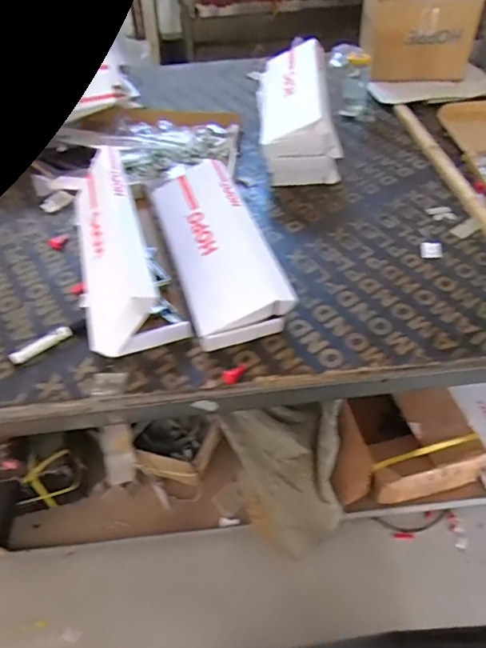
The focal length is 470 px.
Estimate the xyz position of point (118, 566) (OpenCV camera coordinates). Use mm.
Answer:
(-353, 690, 1329)

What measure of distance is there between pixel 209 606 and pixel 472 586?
0.75 metres

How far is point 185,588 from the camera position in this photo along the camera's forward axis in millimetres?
1384

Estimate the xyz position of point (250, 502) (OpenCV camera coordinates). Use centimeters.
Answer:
(2.0, 46.8, 122.6)

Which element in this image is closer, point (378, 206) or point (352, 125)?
point (378, 206)

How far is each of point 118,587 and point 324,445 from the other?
27.84 inches

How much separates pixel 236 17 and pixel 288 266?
2149mm

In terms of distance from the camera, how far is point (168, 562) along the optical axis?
1389 mm

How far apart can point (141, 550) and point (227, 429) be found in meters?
0.46

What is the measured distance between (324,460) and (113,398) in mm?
714

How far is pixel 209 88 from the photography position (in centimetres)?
145.8

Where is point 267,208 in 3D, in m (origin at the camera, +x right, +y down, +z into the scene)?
(0.051, -0.243, 0.982)

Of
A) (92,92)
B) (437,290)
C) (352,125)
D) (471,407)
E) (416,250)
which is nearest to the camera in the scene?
(437,290)

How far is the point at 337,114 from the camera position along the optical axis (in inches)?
49.58

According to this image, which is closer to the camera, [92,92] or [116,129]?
[92,92]

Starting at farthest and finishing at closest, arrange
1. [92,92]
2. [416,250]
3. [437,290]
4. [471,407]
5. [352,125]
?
[471,407]
[352,125]
[92,92]
[416,250]
[437,290]

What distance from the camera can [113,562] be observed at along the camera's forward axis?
1.33m

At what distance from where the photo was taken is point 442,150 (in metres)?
1.08

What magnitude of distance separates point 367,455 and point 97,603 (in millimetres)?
835

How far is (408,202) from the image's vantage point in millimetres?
984

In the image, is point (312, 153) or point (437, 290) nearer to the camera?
point (437, 290)

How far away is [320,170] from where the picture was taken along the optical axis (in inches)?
39.53

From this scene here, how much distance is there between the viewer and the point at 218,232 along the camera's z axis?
0.82m
